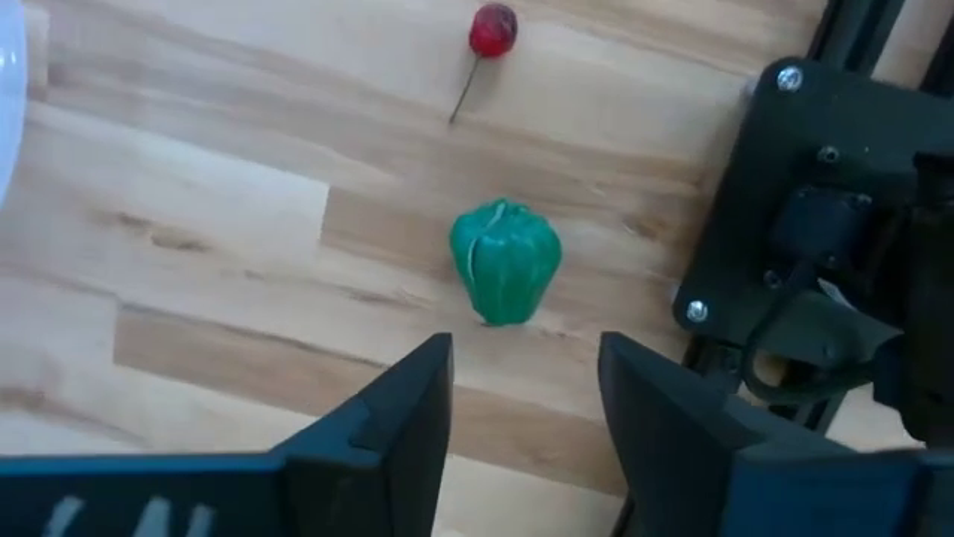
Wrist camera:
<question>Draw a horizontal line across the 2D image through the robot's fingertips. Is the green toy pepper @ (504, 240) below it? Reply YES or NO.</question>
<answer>NO</answer>
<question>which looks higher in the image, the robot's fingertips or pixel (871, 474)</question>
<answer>the robot's fingertips</answer>
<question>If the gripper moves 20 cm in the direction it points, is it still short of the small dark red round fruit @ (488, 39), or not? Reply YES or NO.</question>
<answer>NO</answer>
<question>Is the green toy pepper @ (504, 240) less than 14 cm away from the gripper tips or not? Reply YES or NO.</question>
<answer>YES</answer>
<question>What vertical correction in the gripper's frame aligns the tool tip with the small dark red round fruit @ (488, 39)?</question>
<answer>up by 7.7 cm</answer>
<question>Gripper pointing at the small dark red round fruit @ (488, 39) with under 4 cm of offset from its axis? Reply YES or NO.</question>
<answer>NO</answer>
